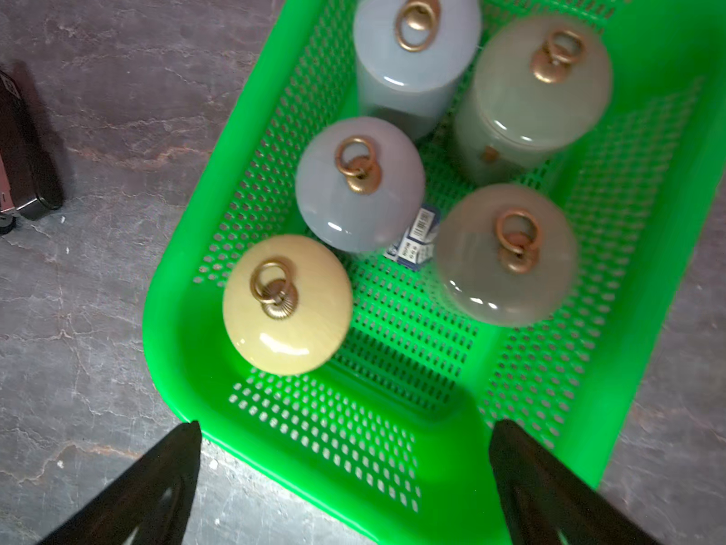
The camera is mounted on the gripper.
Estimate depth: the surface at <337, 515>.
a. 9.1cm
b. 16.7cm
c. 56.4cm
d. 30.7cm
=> b
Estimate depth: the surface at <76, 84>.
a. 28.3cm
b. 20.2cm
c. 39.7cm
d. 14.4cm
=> a
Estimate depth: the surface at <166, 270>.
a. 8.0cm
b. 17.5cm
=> b
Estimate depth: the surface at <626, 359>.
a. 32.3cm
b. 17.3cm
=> b
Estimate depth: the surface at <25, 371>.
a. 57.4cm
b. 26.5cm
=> b
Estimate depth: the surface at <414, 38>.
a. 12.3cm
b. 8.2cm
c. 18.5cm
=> c
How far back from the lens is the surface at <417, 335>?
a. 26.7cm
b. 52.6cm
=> a
